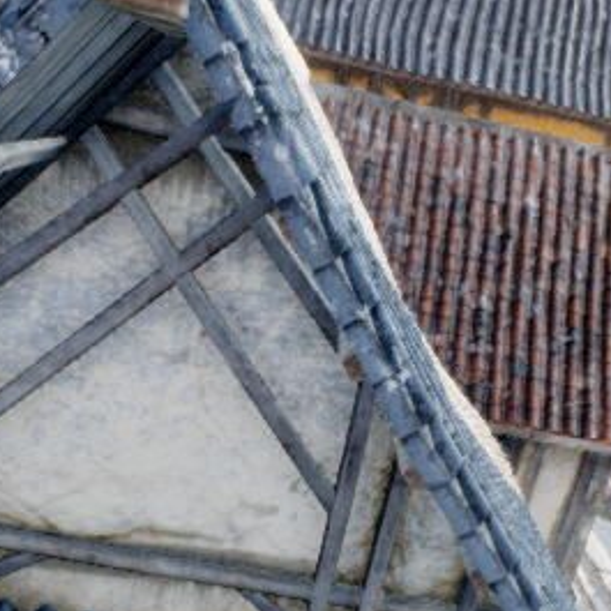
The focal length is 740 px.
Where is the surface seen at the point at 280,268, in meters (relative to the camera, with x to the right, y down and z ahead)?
(-0.09, -0.13, 2.82)

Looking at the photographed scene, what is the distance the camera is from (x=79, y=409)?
3024mm

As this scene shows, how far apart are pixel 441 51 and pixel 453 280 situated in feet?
17.9

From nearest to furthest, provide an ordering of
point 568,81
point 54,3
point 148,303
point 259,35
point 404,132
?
point 54,3 → point 259,35 → point 148,303 → point 404,132 → point 568,81

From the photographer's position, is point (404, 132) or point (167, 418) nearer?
point (167, 418)

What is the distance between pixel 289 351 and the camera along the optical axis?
293cm

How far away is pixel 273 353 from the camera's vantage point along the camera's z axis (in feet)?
9.63

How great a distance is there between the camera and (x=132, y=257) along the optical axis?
2.87 meters

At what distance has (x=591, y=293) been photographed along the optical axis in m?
8.45

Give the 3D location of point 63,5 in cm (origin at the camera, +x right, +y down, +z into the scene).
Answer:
(-56, -70, 185)

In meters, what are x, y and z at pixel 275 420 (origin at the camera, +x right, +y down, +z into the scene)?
(-0.11, 0.47, 2.96)

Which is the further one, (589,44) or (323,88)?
(589,44)

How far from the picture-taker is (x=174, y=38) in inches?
104

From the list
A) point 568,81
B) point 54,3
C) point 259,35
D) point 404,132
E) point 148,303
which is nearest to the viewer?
point 54,3

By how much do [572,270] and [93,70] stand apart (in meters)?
7.29

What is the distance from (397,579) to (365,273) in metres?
1.71

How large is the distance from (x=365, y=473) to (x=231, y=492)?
1.87ft

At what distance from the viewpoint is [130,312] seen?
2879 millimetres

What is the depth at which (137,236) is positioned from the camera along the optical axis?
285 centimetres

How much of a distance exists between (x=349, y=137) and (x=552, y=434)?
4.24 meters

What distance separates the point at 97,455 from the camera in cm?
307

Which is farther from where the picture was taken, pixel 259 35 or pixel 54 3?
pixel 259 35

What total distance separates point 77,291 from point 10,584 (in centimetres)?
138
